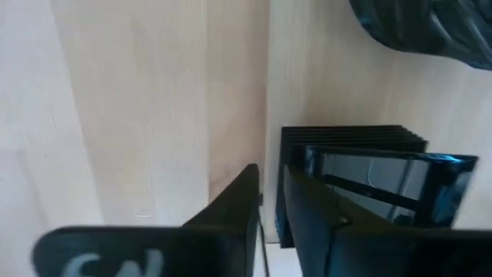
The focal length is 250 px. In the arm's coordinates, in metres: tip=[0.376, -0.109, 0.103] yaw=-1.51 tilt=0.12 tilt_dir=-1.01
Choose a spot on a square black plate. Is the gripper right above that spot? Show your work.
Square black plate: pixel (369, 185)
Where the gripper would land: (245, 125)
Gap right in the image ≈ 0.053 m
Gap up in the image ≈ -0.008 m
Image right, in the arm's axes = (cos(yaw), sin(yaw)) = (cos(-1.51), sin(-1.51)) = (0.061, -0.998)
Image up, in the arm's axes = (-sin(yaw), cos(yaw)) = (0.998, 0.061)
Move = gap right × image right + gap up × image up = 0.053 × (0.061, -0.998) + (-0.008) × (0.998, 0.061) = (-0.005, -0.053) m
New position = tip + move = (0.376, -0.109) + (-0.005, -0.053) = (0.371, -0.162) m
Length of the move = √((-0.005)² + (-0.053)²) = 0.053 m
Lined up (within 0.02 m)? 0.053 ≥ 0.02, so no
